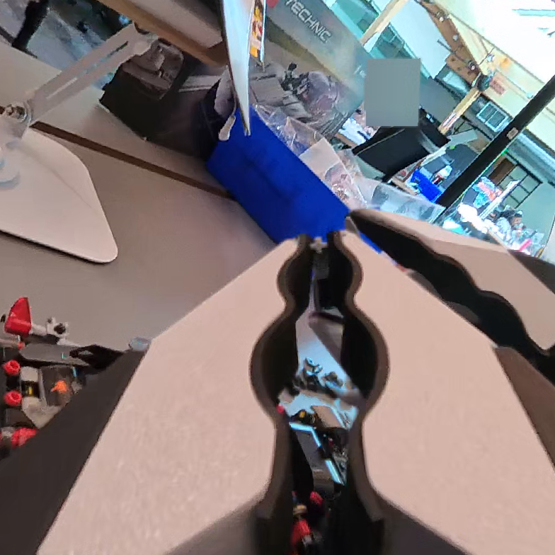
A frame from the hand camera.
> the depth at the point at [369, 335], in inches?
3.8 inches
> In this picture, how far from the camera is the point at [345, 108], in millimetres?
947 millimetres
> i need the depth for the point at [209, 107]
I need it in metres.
0.739 metres
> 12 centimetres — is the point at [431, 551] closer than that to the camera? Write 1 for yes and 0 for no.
1
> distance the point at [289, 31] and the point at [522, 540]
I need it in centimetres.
74.9 centimetres
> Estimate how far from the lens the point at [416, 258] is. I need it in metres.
0.183 metres
